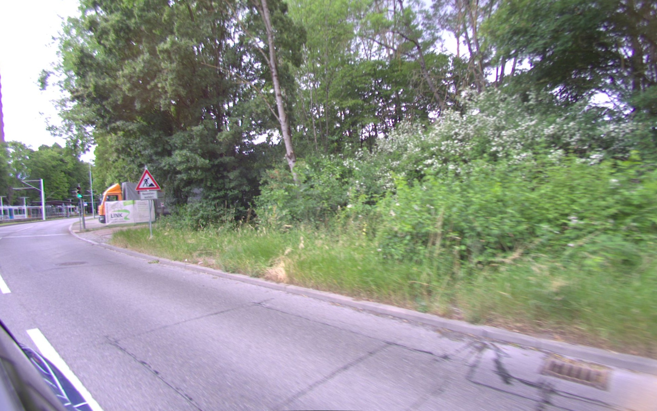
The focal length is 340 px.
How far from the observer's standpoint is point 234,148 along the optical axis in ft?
43.6

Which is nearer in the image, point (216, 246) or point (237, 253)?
point (237, 253)

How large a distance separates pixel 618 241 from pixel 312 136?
63.8 ft

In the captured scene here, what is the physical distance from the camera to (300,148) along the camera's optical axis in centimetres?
2006

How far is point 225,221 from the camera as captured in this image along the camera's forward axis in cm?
1407

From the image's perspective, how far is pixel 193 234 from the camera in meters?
13.4

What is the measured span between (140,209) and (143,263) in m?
17.6

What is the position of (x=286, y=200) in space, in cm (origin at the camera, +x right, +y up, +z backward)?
(-102, 12, -955)

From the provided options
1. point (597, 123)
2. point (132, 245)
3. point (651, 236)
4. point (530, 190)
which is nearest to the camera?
point (651, 236)

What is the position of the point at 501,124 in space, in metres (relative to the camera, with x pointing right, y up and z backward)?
(5.18, 2.26, -9.91)

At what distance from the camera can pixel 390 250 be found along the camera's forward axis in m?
6.11

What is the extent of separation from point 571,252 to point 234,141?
1077 cm

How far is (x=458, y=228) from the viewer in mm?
5548

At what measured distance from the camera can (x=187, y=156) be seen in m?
11.9

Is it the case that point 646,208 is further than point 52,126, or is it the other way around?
point 52,126

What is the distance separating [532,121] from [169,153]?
12.9 meters

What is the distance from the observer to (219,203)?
13925 mm

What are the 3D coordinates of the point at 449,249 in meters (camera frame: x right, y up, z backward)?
(1.94, -0.68, -5.27)

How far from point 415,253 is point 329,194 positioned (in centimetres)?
545

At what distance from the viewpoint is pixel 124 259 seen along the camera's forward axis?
11.2m

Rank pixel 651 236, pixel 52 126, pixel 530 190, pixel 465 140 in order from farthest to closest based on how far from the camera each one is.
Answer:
1. pixel 52 126
2. pixel 465 140
3. pixel 530 190
4. pixel 651 236

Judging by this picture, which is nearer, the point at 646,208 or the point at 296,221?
the point at 646,208

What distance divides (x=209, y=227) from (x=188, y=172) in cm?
266
